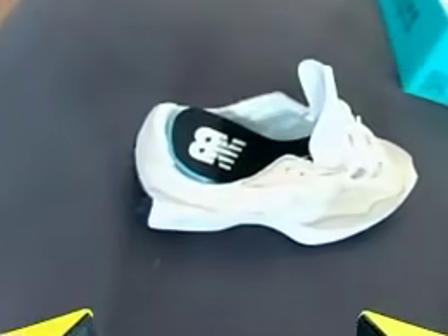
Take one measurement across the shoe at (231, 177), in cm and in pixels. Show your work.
Actual size ≈ 21.5 cm
Edges: (152, 202), (373, 134)
Size in pixels = √((373 − 152)² + (202 − 134)²) = 231 px
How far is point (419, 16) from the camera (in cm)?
42.9
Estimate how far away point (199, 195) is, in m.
0.292
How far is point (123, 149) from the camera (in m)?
0.388
